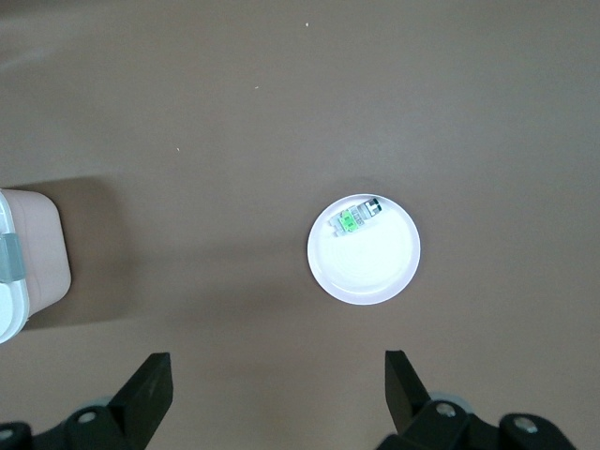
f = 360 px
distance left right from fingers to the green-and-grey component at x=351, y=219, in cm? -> 9.3 centimetres to the right
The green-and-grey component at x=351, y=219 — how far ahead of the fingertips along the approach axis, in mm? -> 419 millimetres
